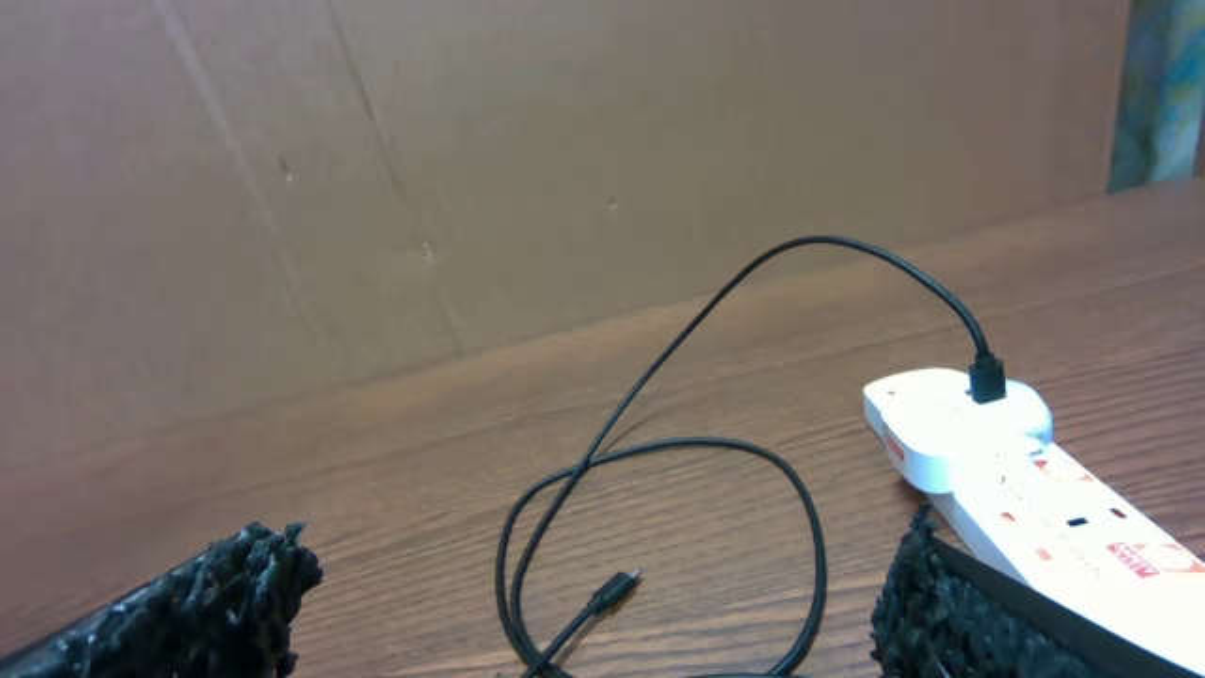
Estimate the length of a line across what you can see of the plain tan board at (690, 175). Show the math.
Actual size ~ 68.4 cm
Edge pixels: (400, 175), (1106, 175)
Size in pixels = 1106 - 400 = 706 px
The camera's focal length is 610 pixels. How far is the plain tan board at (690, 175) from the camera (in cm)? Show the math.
Depth = focal length * actual size / size in pixels = 610 * 68.4 / 706 = 59.1 cm
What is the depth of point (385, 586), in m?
0.372
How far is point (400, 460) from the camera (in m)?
0.497
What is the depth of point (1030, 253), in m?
0.529
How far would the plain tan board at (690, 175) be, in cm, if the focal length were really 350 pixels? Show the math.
Depth = focal length * actual size / size in pixels = 350 * 68.4 / 706 = 33.9 cm
